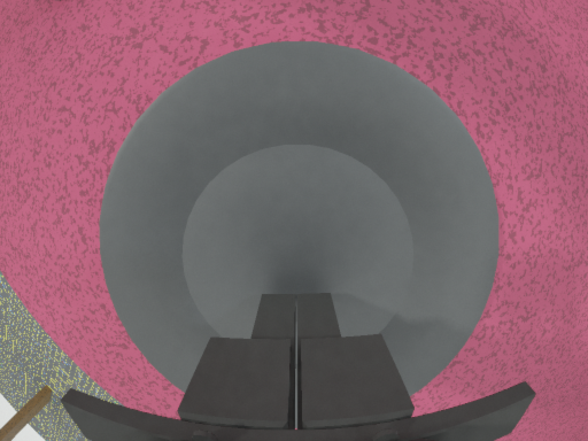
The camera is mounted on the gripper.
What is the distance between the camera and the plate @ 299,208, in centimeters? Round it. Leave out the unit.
11

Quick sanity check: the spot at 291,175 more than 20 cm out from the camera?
no

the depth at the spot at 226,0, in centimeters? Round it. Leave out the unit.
10

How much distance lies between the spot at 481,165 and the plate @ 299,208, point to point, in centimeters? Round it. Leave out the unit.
8

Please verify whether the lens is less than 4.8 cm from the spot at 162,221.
no

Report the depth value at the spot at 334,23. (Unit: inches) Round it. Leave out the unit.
4

